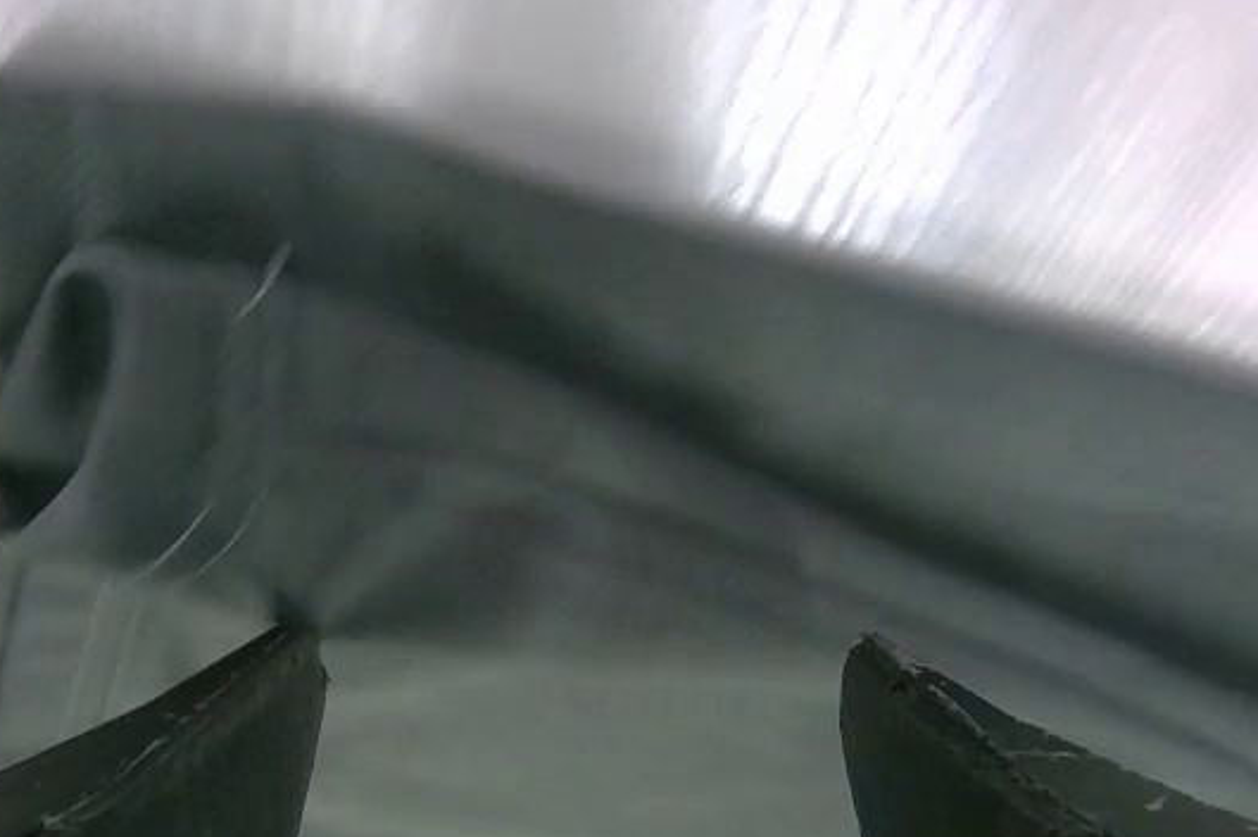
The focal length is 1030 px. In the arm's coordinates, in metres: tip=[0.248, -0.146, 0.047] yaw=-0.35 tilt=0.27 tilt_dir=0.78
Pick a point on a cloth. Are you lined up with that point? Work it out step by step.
Cloth: pixel (593, 552)
Where the gripper would land: (548, 522)
Error right in the picture ≈ 0.007 m
Error up in the picture ≈ -0.008 m
Picture right, in the arm's axes = (cos(yaw), sin(yaw)) = (cos(-0.35), sin(-0.35)) = (0.939, -0.343)
Picture up, in the arm's axes = (-sin(yaw), cos(yaw)) = (0.343, 0.939)
Move = error right × picture right + error up × picture up = 0.007 × (0.939, -0.343) + (-0.008) × (0.343, 0.939) = (0.004, -0.010) m
New position = tip + move = (0.248, -0.146) + (0.004, -0.010) = (0.252, -0.156) m
Distance to move = √(0.004² + (-0.010)²) = 0.011 m
Lined up (within 0.02 m)? 0.011 < 0.02, so yes
